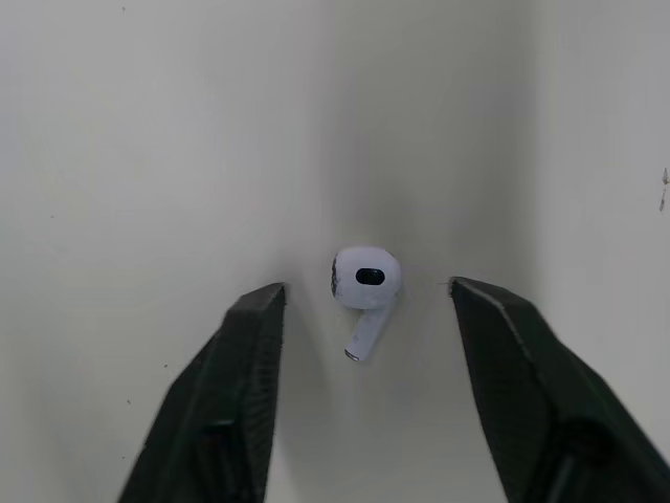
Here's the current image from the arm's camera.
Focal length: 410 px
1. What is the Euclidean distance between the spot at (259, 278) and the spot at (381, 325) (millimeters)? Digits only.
33
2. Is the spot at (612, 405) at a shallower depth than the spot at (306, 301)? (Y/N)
Y.
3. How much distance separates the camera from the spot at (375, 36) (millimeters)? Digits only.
90
